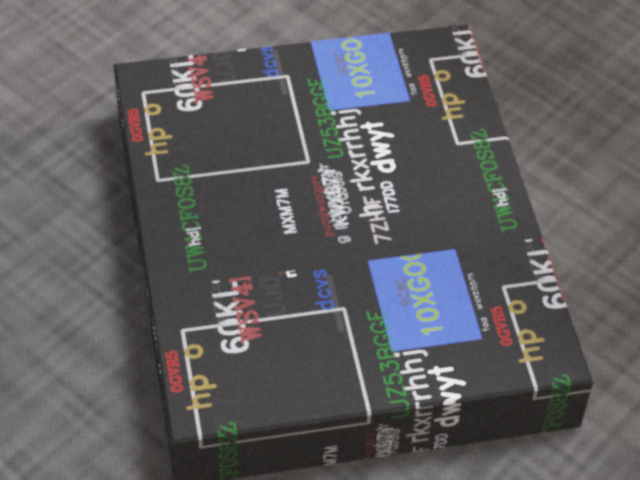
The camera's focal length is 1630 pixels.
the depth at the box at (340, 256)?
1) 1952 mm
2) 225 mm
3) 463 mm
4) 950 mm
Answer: 3) 463 mm
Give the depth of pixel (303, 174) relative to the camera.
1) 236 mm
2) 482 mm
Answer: 2) 482 mm
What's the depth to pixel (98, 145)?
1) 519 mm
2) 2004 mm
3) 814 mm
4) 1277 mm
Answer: 1) 519 mm
